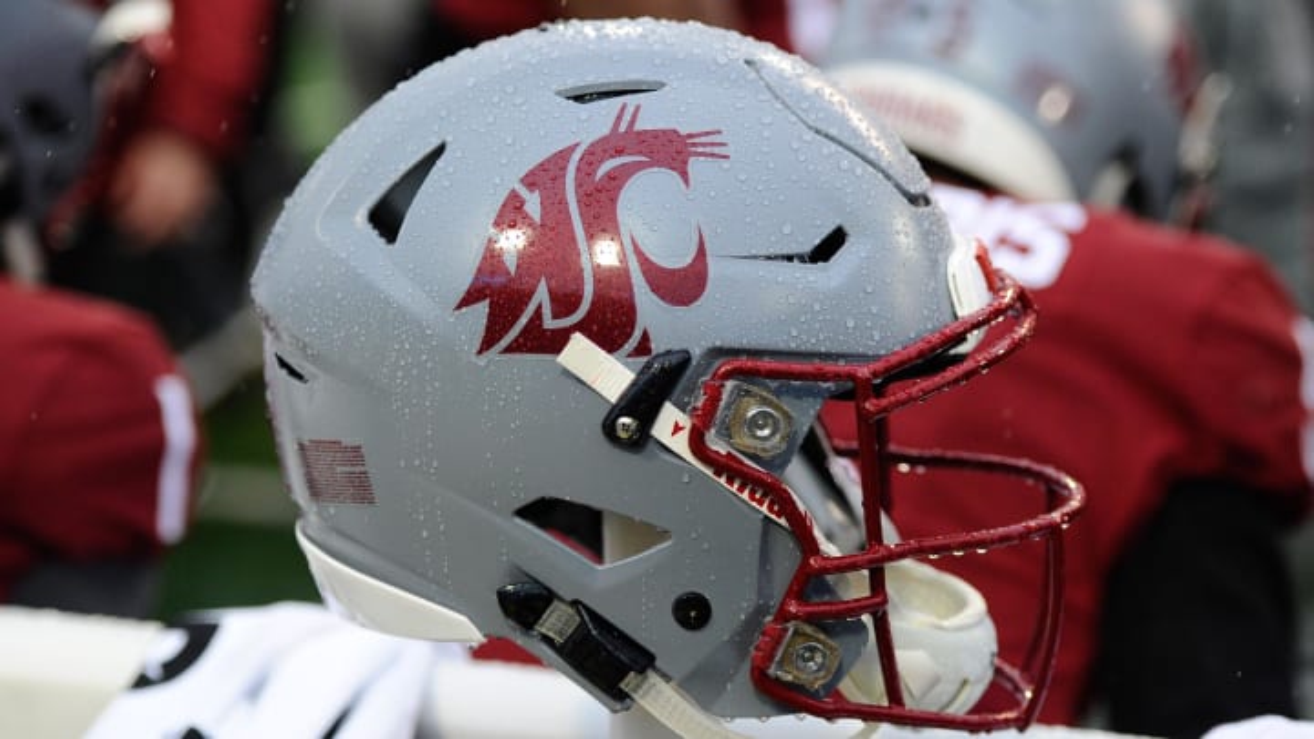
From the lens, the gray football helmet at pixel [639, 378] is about 112.0 centimeters away.
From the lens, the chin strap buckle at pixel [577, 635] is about 115.0 centimeters away.
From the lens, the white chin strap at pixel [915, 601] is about 126.5 centimeters away.
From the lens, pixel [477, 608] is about 117.0 centimeters away.
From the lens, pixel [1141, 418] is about 155.2 centimeters away.
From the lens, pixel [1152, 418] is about 155.5 centimeters away.
